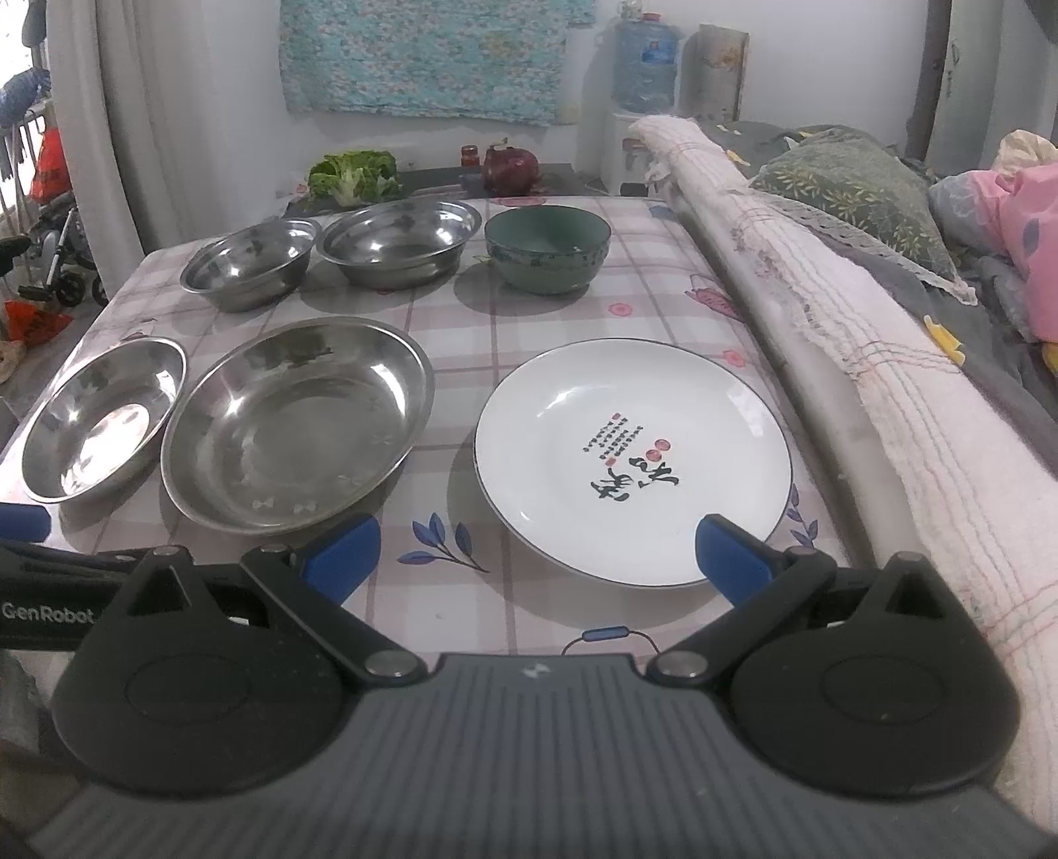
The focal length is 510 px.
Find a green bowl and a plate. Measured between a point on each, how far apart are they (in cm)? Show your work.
Green bowl: pixel (553, 266), depth ≈ 39.6 cm
Plate: pixel (608, 445), depth ≈ 30.1 cm
Offset across the image ≈ 14.1 cm
Depth offset = 39.6 − 30.1 = 9.5 cm
Total distance = √(offset across the image² + depth offset²) = √(14.1² + 9.5²) = 17.0 cm
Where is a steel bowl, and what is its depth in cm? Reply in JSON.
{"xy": [303, 419], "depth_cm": 32.7}
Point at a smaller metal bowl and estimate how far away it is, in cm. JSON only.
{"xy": [273, 275], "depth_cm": 41.9}
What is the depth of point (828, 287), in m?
0.382
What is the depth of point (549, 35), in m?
1.629
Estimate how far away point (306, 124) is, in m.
1.836
